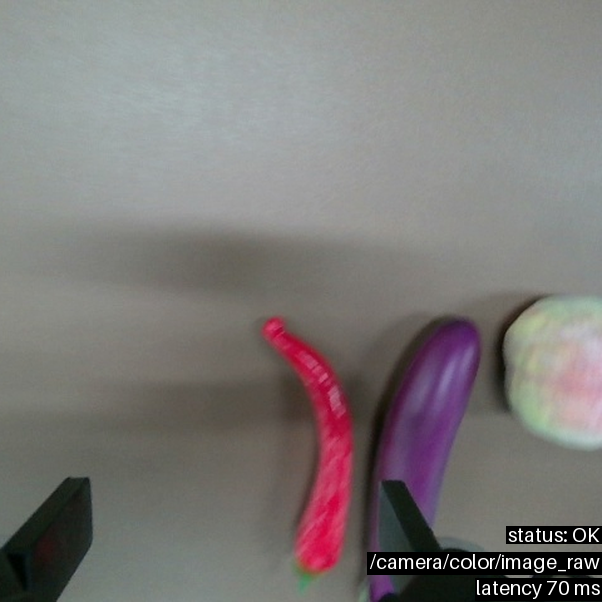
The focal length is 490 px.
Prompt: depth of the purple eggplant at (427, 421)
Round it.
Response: 26 centimeters

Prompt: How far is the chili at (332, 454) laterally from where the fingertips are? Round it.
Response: 5 centimeters to the right

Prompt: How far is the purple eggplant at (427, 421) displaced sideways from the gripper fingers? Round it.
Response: 10 centimeters to the right

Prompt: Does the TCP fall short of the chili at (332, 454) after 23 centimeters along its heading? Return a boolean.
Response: False

